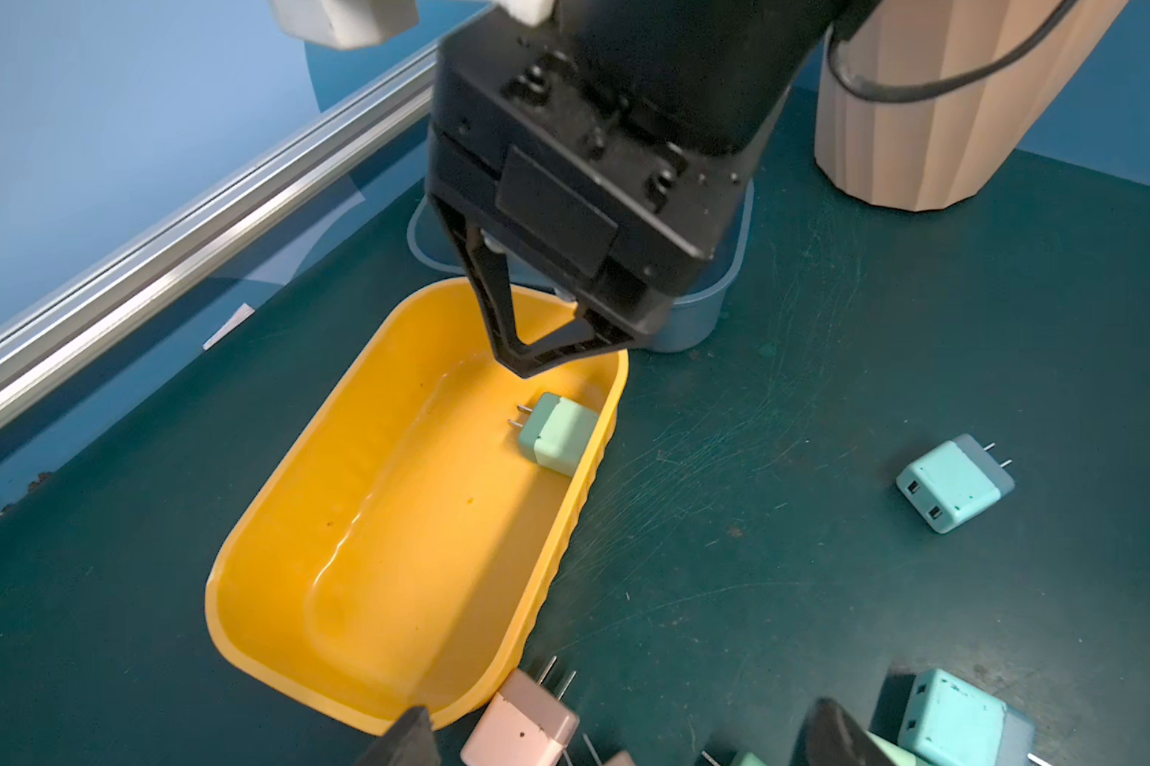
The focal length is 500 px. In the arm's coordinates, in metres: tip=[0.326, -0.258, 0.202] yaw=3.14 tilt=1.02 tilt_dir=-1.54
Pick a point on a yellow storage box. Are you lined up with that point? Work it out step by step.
Yellow storage box: at (388, 561)
Going straight down, the gripper lands at: (641, 728)
Offset right in the image ~ -0.148 m
Offset up in the image ~ 0.081 m
Image right, in the arm's axes = (cos(yaw), sin(yaw)) = (cos(3.14), sin(3.14)) = (-1.000, 0.002)
Image up, in the arm's axes = (-sin(yaw), cos(yaw)) = (-0.002, -1.000)
Move = offset right * image right + offset up * image up = -0.148 * (-1.000, 0.002) + 0.081 * (-0.002, -1.000) = (0.148, -0.081) m
Target = tip + move = (0.326, -0.258) + (0.148, -0.081) = (0.474, -0.339) m
Distance to move = sqrt(0.148**2 + (-0.081)**2) = 0.169 m
Lined up (within 0.02 m)? 0.169 >= 0.02, so no
